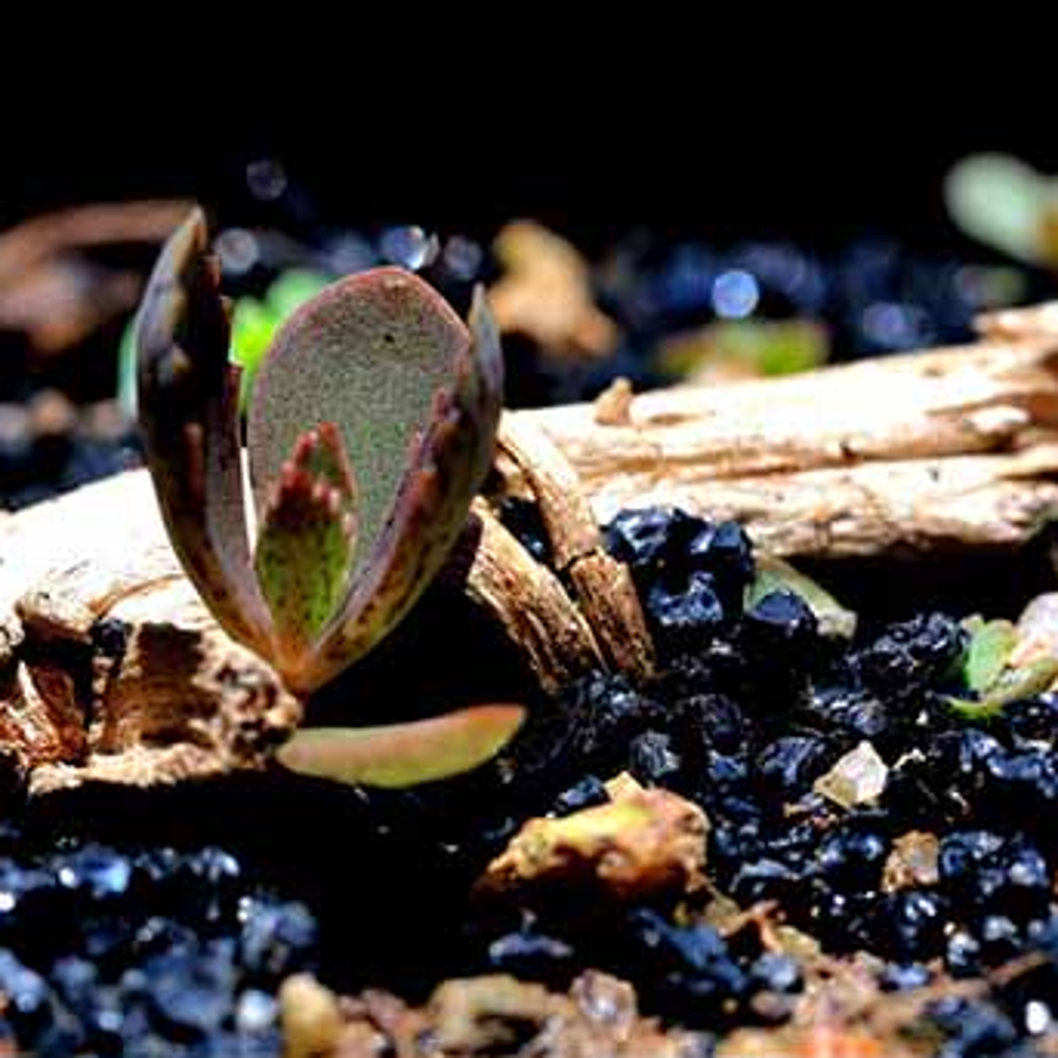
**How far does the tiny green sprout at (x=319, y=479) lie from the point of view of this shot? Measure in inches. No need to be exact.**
The z-distance from the camera to the tiny green sprout at (x=319, y=479) is 8 inches.

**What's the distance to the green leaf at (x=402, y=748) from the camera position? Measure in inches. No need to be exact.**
In this image, the depth of the green leaf at (x=402, y=748) is roughly 7 inches.

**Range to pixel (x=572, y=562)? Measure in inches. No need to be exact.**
Pixel (x=572, y=562) sits 8 inches from the camera.

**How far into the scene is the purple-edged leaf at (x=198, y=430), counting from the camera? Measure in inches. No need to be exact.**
The purple-edged leaf at (x=198, y=430) is at a depth of 7 inches.

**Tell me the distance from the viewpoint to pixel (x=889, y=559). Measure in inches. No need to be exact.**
The photo places pixel (x=889, y=559) at a depth of 9 inches.

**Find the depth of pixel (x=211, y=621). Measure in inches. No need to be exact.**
The distance from the camera to pixel (x=211, y=621) is 8 inches.

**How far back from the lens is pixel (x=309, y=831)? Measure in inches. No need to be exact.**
Pixel (x=309, y=831) sits 8 inches from the camera.

